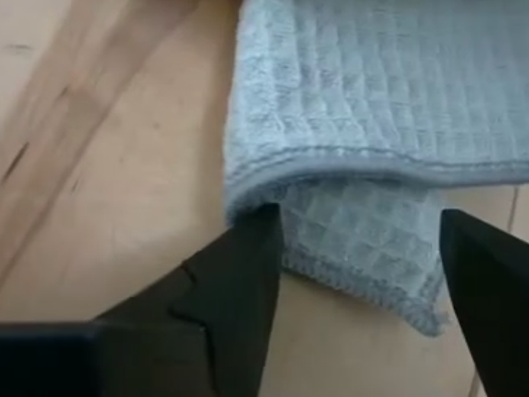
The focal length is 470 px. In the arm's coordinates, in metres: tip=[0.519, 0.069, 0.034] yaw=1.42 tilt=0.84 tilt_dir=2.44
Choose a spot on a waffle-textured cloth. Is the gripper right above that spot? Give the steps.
Waffle-textured cloth: at (480, 61)
Spot straight below the gripper: (360, 227)
Gap right in the image ~ 0.020 m
Gap up in the image ~ 0.039 m
Image right, in the arm's axes = (cos(yaw), sin(yaw)) = (cos(1.42), sin(1.42)) = (0.150, 0.989)
Image up, in the arm's axes = (-sin(yaw), cos(yaw)) = (-0.989, 0.150)
Move = gap right * image right + gap up * image up = 0.020 * (0.150, 0.989) + 0.039 * (-0.989, 0.150) = (-0.036, 0.026) m
Goal = tip + move = (0.519, 0.069) + (-0.036, 0.026) = (0.483, 0.095) m
Length of the move = sqrt((-0.036)**2 + 0.026**2) = 0.044 m
Lined up (within 0.02 m)? 0.044 >= 0.02, so no
